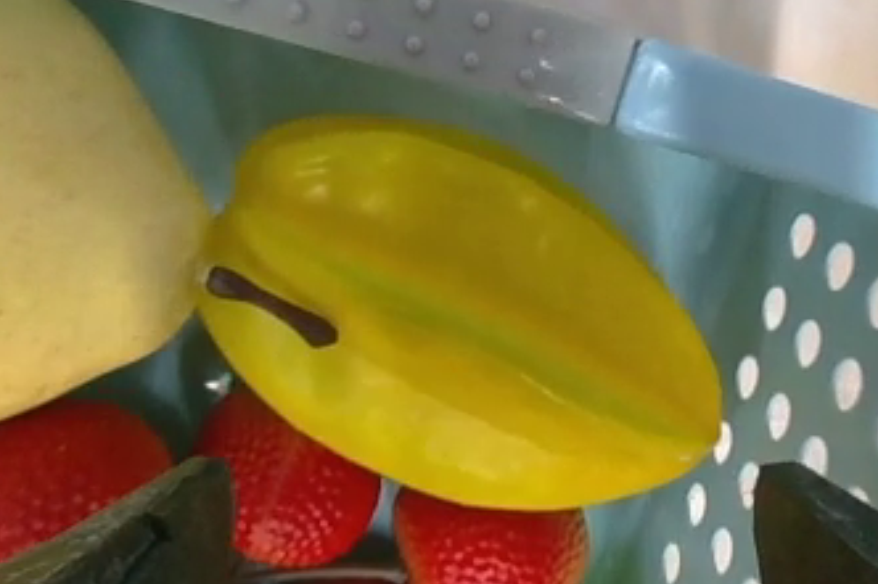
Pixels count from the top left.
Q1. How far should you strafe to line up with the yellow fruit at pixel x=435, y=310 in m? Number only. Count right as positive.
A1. -0.01

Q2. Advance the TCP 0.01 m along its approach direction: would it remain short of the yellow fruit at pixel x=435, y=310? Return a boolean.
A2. True

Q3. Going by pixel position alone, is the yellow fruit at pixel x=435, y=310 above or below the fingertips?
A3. Above

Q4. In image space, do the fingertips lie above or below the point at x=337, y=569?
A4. Above

